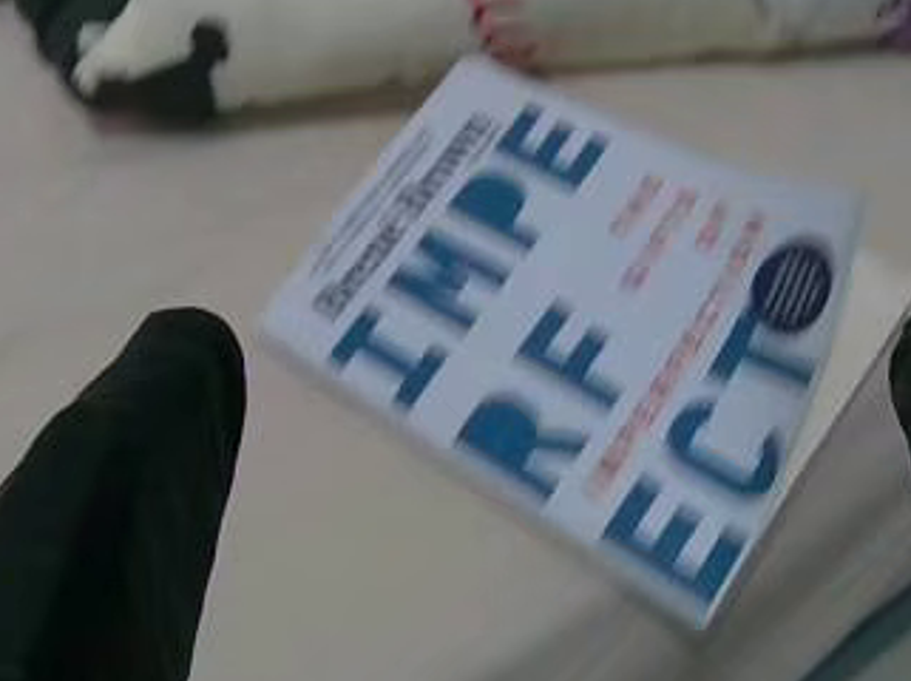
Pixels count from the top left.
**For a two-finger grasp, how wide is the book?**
19.8 cm

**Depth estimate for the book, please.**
41.1 cm

